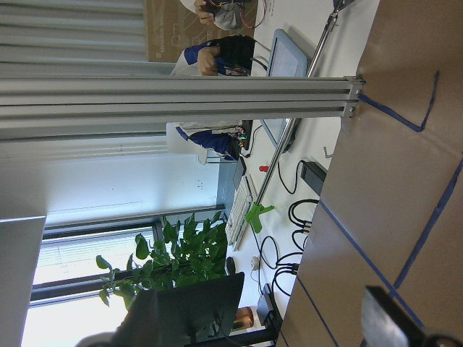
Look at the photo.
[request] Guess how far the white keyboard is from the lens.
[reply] Roughly 1302 mm
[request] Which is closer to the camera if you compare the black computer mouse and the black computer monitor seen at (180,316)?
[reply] The black computer monitor
